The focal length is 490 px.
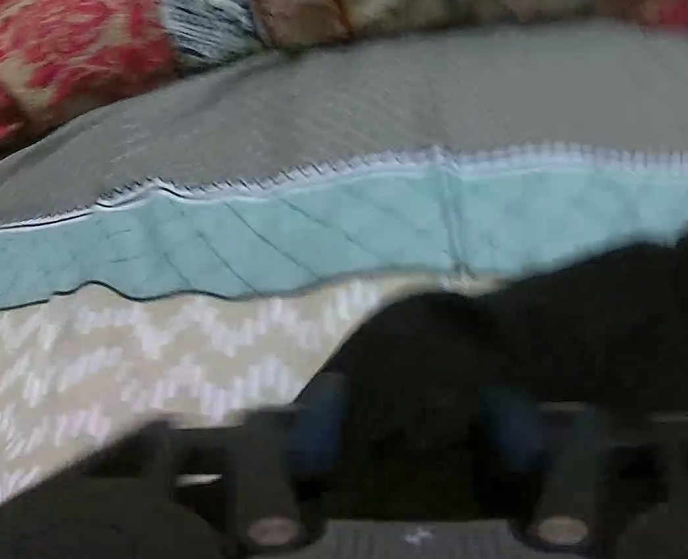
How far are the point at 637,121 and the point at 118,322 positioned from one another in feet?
1.052

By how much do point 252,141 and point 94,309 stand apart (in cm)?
14.1

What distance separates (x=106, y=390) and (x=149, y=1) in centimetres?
31.3

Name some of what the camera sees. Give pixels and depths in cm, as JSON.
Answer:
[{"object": "grey quilted panel", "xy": [439, 106], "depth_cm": 29.1}, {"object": "beige zigzag cover", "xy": [43, 385], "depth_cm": 19.6}, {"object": "teal strip", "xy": [273, 239], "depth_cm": 23.7}]

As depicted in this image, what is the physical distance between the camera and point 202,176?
28.2cm

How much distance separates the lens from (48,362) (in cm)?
20.5

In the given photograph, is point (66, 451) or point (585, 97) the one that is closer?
point (66, 451)

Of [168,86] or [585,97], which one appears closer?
[585,97]

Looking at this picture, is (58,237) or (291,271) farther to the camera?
(58,237)

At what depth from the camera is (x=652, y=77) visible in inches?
11.57

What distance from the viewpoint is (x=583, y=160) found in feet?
0.797

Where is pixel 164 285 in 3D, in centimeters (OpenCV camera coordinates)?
(-8.8, 0.3, 23.0)

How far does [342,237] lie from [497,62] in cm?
20.0

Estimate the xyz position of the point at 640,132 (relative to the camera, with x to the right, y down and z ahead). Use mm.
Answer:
(181, -92, 253)

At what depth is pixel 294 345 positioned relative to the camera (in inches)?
7.63

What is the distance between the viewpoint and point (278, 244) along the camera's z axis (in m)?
0.234

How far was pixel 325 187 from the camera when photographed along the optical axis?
255 mm

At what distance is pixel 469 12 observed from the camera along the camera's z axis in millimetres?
356
